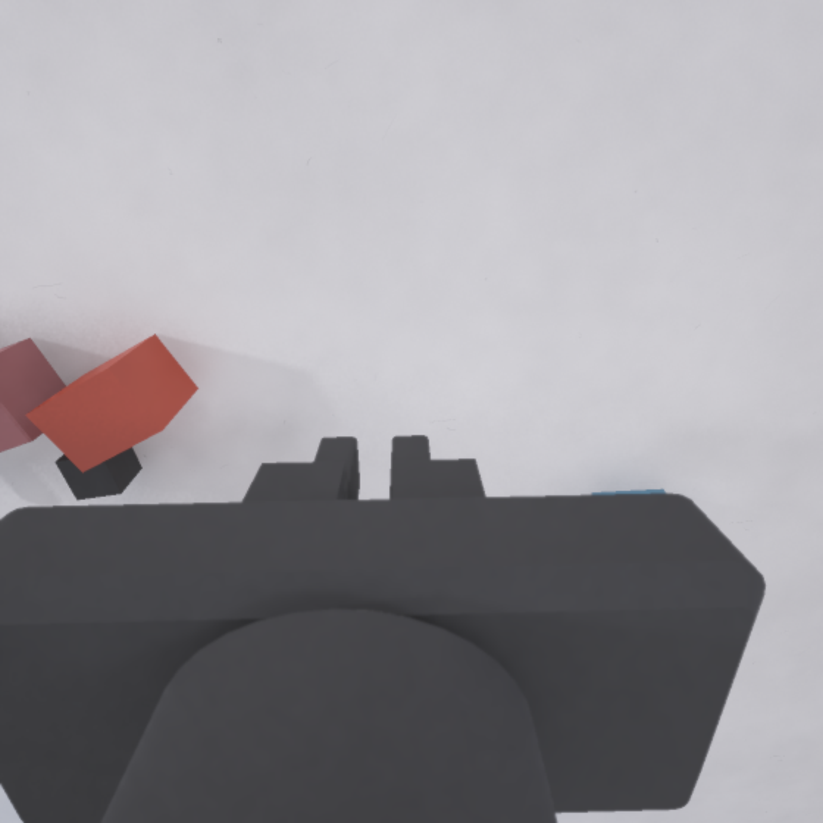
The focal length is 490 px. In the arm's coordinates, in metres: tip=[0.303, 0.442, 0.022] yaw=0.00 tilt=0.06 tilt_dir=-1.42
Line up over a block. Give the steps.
Block: pixel (115, 404)
Spot straight below the gripper: (382, 372)
Gap right in the image ≈ -0.097 m
Gap up in the image ≈ 0.005 m (measured in the arm's xy plane; from this camera angle, the point appears below the landing spot)
Image right, in the arm's axes = (cos(yaw), sin(yaw)) = (cos(0.00), sin(0.00)) = (1.000, 0.000)
Image up, in the arm's axes = (-sin(yaw), cos(yaw)) = (0.000, 1.000)
Move = gap right × image right + gap up × image up = -0.097 × (1.000, 0.000) + 0.005 × (0.000, 1.000) = (-0.097, 0.005) m
Goal = tip + move = (0.303, 0.442) + (-0.097, 0.005) = (0.206, 0.447) m
Length of the move = √((-0.097)² + 0.005²) = 0.097 m
Lined up before moving (within 0.02 m)? 0.097 ≥ 0.02, so no
